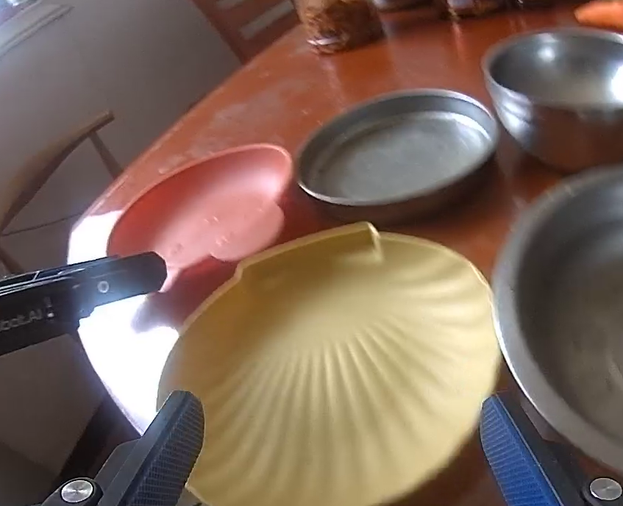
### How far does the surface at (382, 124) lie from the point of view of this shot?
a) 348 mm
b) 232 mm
a)

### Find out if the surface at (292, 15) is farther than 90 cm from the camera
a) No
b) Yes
b)

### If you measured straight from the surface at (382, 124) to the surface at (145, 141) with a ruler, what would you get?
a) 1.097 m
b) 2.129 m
a)

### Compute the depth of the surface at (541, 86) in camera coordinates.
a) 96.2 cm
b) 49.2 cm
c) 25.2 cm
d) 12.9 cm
c)

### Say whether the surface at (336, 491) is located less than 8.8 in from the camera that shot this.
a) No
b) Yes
b)

